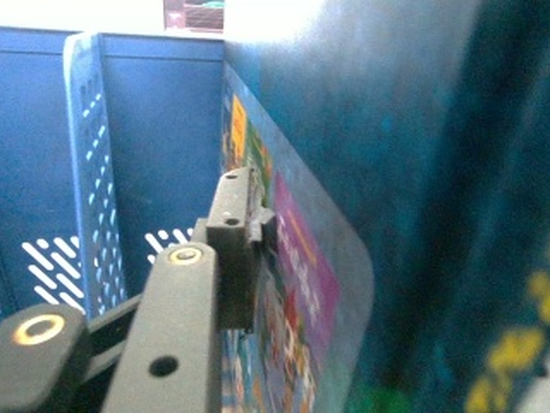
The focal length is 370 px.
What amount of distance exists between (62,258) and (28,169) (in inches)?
2.80

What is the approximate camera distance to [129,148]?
246mm

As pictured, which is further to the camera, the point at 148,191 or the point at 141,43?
the point at 148,191

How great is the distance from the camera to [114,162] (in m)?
0.248

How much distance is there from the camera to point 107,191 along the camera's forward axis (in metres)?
0.219

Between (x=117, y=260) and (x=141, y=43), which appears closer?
(x=141, y=43)

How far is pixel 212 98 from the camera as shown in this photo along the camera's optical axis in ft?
0.793

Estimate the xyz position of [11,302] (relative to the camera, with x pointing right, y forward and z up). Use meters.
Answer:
(-0.194, 0.272, -0.070)

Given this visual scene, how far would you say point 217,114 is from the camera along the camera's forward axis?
247 mm

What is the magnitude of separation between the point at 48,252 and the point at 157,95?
0.139 meters

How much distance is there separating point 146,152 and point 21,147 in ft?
0.245

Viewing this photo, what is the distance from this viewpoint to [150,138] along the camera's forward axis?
9.65 inches

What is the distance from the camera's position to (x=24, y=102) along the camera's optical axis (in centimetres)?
22.0

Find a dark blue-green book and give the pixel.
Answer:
(392, 171)

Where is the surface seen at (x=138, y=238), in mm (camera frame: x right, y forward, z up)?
(-102, 277, -24)

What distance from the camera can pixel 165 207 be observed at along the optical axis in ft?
0.887

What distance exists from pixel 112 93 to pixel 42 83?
3.9 cm

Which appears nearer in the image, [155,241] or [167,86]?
[167,86]
